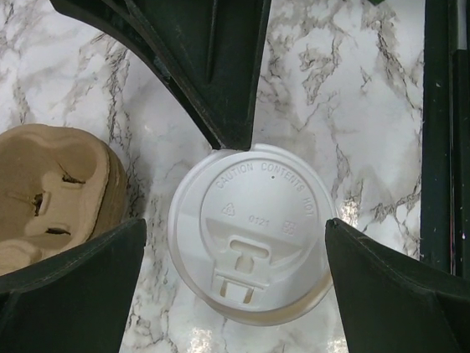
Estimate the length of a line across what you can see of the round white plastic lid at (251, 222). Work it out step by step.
Real size ≈ 8.8 cm
Opposite edges: (245, 322), (256, 145)
Apparent size = √((256 − 245)² + (322 − 145)²) = 177 px
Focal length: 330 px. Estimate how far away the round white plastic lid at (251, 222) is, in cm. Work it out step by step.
Depth = focal length × real size / apparent size = 330 × 8.8 / 177 = 16.4 cm
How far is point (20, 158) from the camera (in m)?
0.26
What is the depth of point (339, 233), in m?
0.13
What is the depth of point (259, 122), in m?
0.33
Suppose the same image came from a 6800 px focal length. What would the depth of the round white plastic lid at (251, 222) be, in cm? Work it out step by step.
Depth = focal length × real size / apparent size = 6800 × 8.8 / 177 = 338.1 cm
